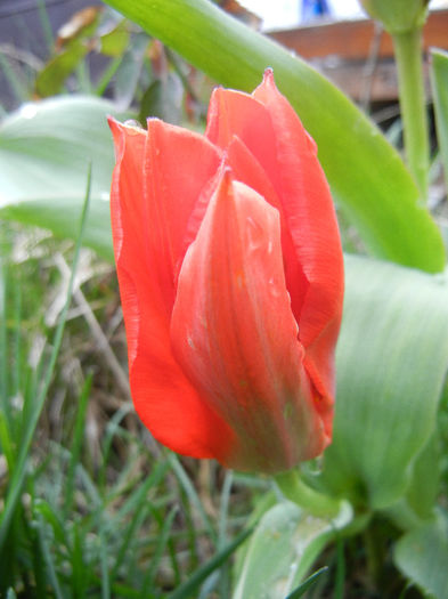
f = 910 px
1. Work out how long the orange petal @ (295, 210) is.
6.1 cm
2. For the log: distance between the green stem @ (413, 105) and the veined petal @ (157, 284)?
10.2 cm
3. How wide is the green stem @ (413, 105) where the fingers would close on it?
0.6 cm
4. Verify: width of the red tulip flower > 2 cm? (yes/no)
yes
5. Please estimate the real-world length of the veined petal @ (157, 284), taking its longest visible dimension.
5.4 cm
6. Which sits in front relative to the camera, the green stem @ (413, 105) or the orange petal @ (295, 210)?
the orange petal
